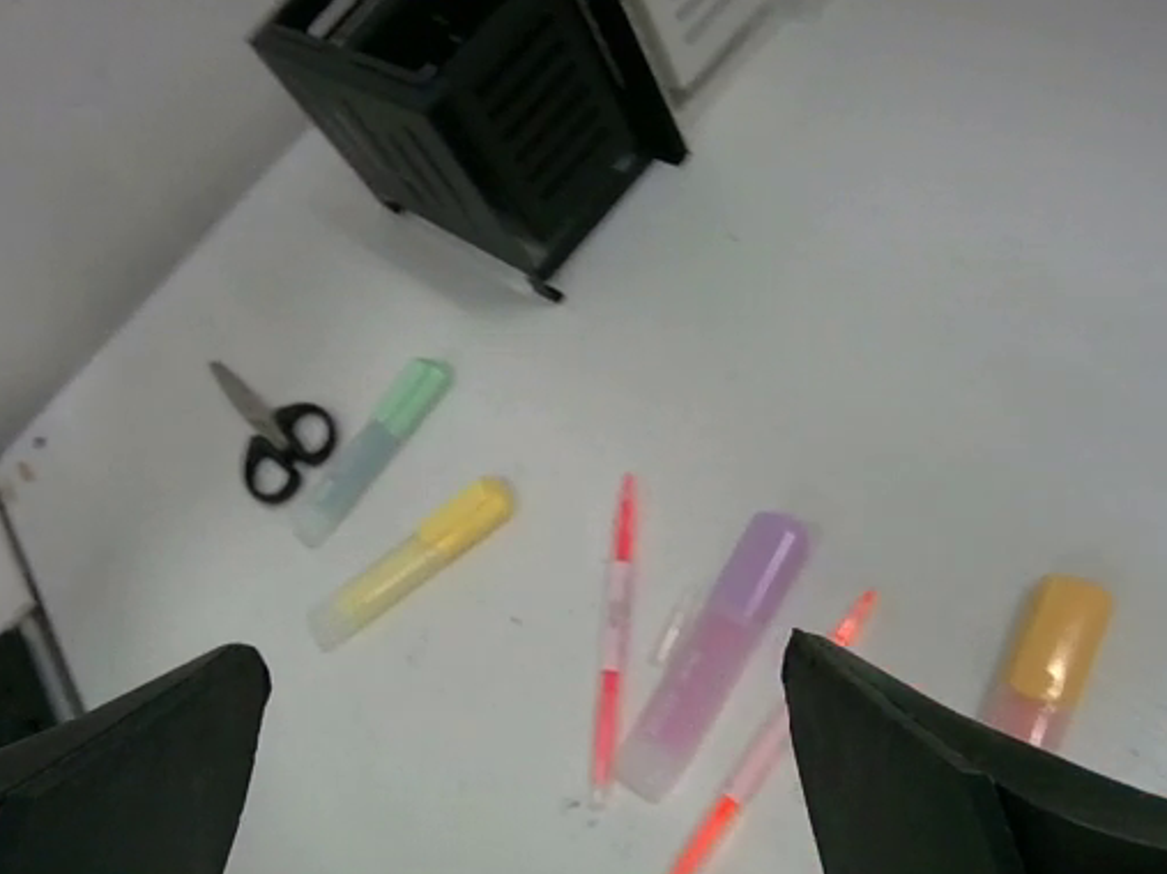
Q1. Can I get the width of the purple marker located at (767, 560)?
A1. 24 millimetres

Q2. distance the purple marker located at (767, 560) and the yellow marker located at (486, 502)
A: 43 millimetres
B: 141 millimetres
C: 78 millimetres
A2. B

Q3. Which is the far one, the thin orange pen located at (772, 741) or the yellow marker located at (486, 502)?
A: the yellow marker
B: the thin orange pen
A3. A

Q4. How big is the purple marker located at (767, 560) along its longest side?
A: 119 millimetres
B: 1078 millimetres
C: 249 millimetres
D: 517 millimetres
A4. A

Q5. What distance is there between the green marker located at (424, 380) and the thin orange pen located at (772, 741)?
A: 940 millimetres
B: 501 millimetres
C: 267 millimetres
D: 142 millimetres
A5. C

